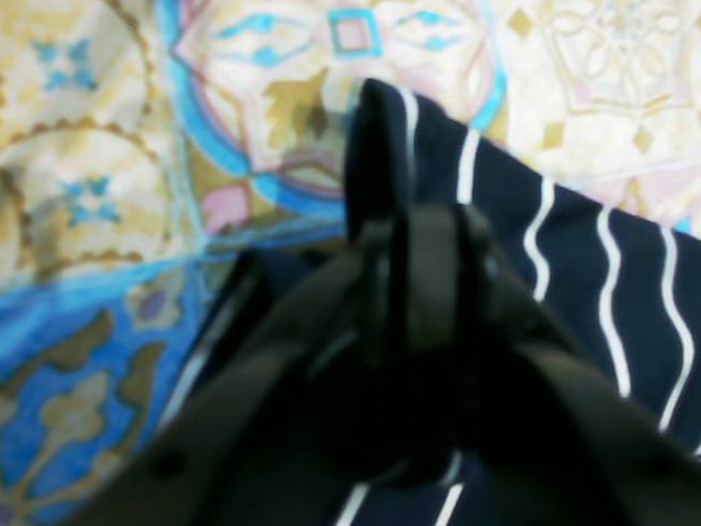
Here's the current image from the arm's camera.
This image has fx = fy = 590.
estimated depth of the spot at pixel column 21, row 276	5.1 in
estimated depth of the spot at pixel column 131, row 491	2.5 in
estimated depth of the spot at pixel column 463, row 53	6.2 in
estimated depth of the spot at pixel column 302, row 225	5.7 in
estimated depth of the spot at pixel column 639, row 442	2.5 in
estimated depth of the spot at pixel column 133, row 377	5.4 in
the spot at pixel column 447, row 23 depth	6.1 in
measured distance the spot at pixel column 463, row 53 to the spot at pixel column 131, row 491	5.3 in
